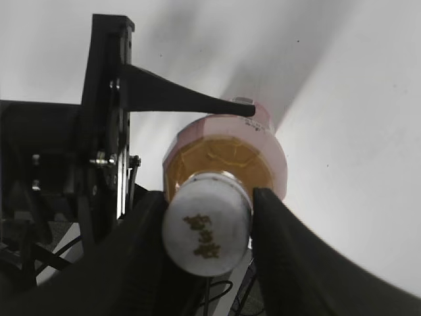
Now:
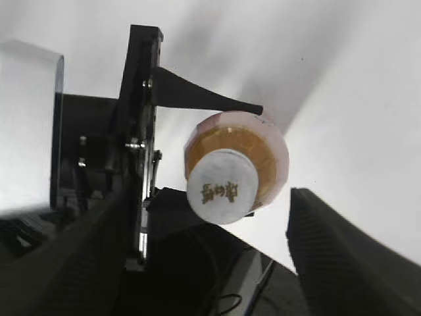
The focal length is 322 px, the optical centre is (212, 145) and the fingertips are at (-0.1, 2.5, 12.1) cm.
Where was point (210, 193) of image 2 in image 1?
[190, 243]
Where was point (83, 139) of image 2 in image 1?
[36, 158]
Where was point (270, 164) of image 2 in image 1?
[266, 182]
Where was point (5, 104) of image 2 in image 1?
out of view
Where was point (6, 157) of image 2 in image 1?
out of view
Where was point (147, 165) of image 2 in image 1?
[121, 177]
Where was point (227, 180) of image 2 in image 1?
[210, 229]
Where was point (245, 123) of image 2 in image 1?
[235, 133]
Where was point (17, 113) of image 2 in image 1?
out of view
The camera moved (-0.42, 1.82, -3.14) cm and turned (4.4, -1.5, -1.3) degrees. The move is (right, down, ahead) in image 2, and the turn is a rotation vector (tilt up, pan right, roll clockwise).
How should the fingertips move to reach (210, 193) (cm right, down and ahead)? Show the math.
In image 1: (190, 243)
Lens distortion: small
Without the rotation = (190, 243) rotated by (-4.4, 1.5, 1.3) degrees = (195, 270)
Parallax in y = 270 − 193 = 77 px
Pixels from centre = 270 − 145 = 125 px
Depth = (focal length × move down − pixels from centre × move ahead) ÷ parallax = (322 × 1.82 − 125 × (-3.14)) ÷ 77 = (586.04 − (-392.5)) ÷ 77 = 978.54 ÷ 77 = 12.7 cm
Right of the camera = (x − centre x) × depth ÷ focal length = (210 − 212) × 12.7 ÷ 322 = -0.1 cm
Down from the camera = (y − centre y) × depth ÷ focal length = (193 − 145) × 12.7 ÷ 322 = 1.9 cm
Offset = (right, down, depth) − fingertips = (-0.1, 1.9, 12.7) − (-0.1, 2.5, 12.1) = (0.0, -0.6, 0.6) cm
Would closing now pinch that exact spot? maybe
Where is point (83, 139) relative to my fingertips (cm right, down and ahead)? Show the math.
In image 1: (36, 158)
Lens distortion: small
Without the rotation = (36, 158) rotated by (-4.4, 1.5, 1.3) degrees = (45, 179)
Parallax in y = 179 − 139 = 40 px
Pixels from centre = 179 − 145 = 34 px
Depth = (focal length × move down − pixels from centre × move ahead) ÷ parallax = (322 × 1.82 − 34 × (-3.14)) ÷ 40 = (586.04 − (-106.76)) ÷ 40 = 692.8 ÷ 40 = 17.3 cm
Right of the camera = (x − centre x) × depth ÷ focal length = (83 − 212) × 17.3 ÷ 322 = -6.9 cm
Down from the camera = (y − centre y) × depth ÷ focal length = (139 − 145) × 17.3 ÷ 322 = -0.3 cm
Offset = (right, down, depth) − fingertips = (-6.9, -0.3, 17.3) − (-0.1, 2.5, 12.1) = (-6.8, -2.8, 5.2) cm
Would closing now pinch that exact spot? no
